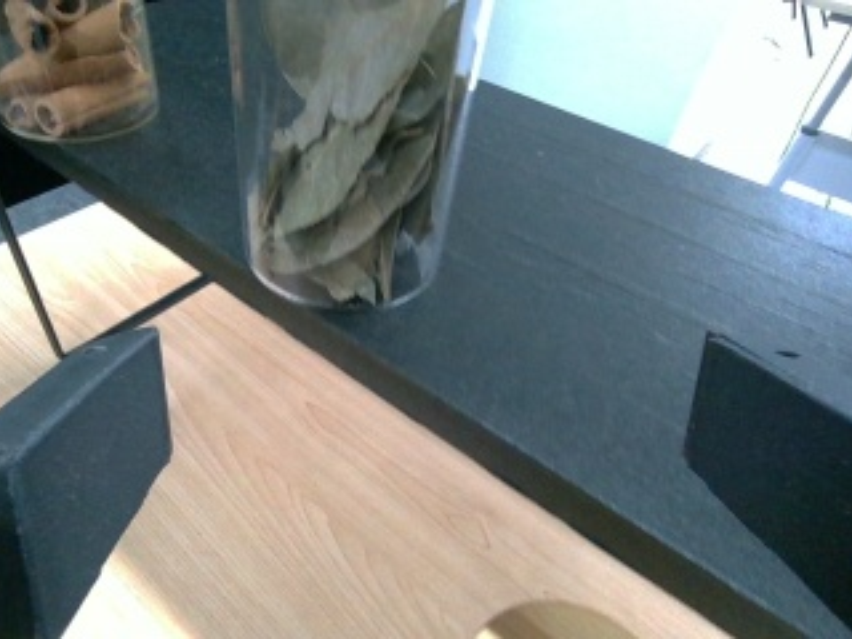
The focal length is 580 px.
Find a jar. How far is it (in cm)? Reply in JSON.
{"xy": [352, 70], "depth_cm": 13.3}
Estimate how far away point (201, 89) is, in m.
0.276
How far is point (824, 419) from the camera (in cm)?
7.0
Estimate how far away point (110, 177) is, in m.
0.217
